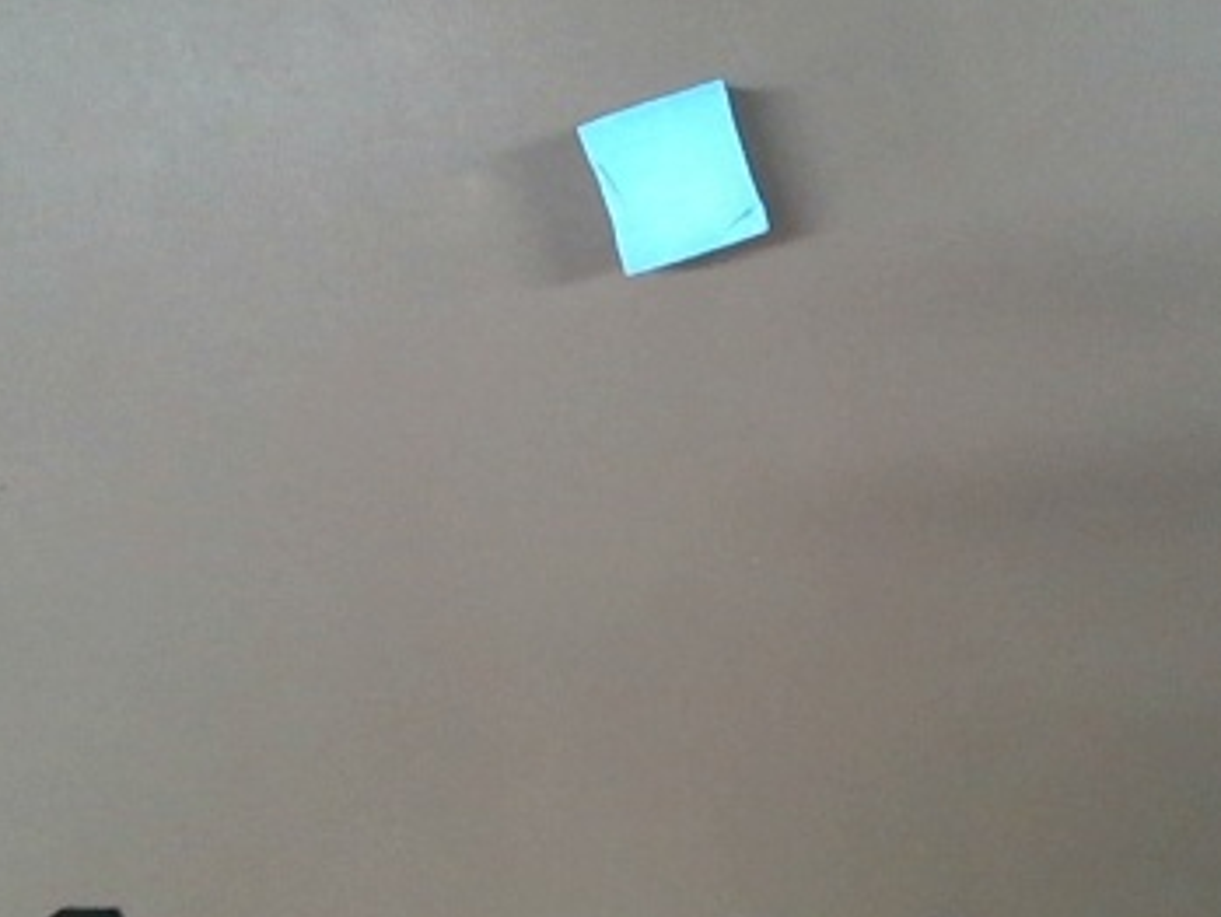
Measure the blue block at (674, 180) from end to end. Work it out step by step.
Actual span ≈ 6.6 cm
Edge pixels: (650, 104), (697, 254)
Span in pixels = √((697 - 650)² + (254 - 104)²) = 157 px
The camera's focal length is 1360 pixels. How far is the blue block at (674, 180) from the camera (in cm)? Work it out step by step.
Depth = focal length × actual span / span in pixels = 1360 × 6.6 / 157 = 57.2 cm
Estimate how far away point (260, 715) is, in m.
0.651
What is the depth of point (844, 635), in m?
0.625
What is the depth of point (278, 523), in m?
0.629
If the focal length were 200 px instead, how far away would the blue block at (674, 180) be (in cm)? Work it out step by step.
Depth = focal length × actual span / span in pixels = 200 × 6.6 / 157 = 8.4 cm
